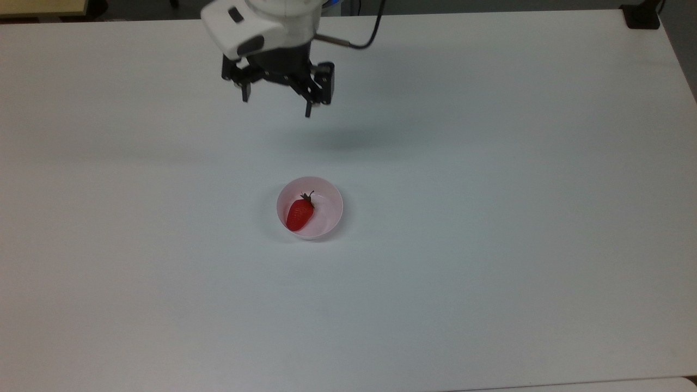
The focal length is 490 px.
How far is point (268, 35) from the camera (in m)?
0.517
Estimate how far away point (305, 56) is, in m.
0.593
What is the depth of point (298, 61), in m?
0.588
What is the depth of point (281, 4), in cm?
49.1
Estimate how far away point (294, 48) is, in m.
0.561
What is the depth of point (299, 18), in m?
0.511
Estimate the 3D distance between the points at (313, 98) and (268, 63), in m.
0.101
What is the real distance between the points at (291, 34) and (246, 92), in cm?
18.2
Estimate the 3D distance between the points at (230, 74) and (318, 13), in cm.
17.7
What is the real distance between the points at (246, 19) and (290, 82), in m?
0.134
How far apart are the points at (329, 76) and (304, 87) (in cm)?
4.3
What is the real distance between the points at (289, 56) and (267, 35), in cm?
5.7
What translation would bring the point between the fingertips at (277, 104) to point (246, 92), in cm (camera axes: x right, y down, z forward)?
-3.9, -1.2, -2.6
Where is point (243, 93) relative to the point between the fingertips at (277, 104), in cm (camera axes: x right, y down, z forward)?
-4.4, -1.1, -2.8
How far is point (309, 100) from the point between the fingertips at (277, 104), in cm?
6.6
